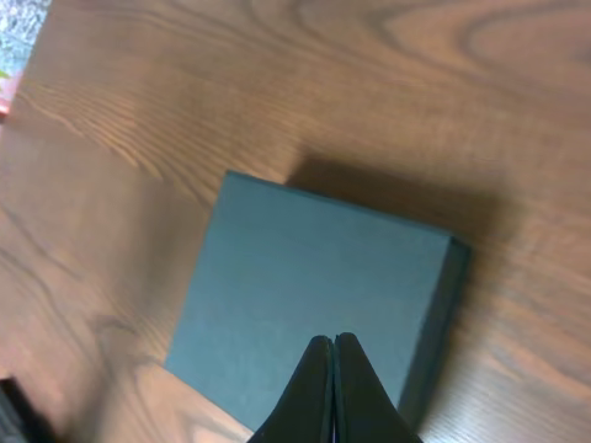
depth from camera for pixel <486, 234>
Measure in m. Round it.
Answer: 0.30 m.
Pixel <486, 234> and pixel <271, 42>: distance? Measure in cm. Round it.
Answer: 32 cm.
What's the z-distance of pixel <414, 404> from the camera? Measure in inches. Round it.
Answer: 11 in.
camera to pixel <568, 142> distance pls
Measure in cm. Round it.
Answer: 28 cm.
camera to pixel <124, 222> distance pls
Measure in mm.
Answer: 560 mm.
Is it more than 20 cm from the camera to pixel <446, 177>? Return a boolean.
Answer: True
